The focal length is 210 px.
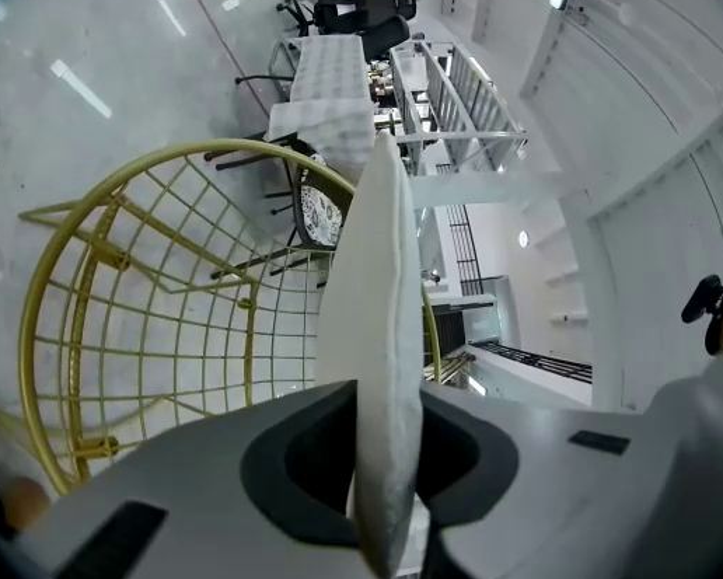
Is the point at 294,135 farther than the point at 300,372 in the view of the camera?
No

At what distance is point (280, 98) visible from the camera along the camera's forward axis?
1.031 metres

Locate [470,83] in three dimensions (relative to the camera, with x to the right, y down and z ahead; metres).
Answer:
(1.118, -2.125, 1.436)

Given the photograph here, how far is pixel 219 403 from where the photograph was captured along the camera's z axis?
2.041 feet

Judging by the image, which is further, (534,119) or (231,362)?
(534,119)

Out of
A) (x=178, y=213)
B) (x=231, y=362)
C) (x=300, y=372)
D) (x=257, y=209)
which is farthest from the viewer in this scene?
(x=300, y=372)

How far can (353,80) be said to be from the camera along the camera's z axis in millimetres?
448

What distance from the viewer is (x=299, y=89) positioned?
469 millimetres

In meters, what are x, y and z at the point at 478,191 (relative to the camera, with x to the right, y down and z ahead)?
(1.000, -0.829, 1.533)

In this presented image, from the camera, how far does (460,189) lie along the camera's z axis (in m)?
1.544

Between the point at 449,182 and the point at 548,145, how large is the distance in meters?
1.343

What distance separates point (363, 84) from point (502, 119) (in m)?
1.614

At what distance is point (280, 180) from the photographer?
1099 millimetres

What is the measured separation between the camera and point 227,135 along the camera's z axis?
2.162 ft

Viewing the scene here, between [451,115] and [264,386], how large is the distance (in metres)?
2.400

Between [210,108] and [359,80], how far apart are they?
0.586 metres

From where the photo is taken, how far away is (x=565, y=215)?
4.828 ft

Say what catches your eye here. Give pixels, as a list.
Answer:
- gold wire chair [136, 278]
- cushion [379, 278]
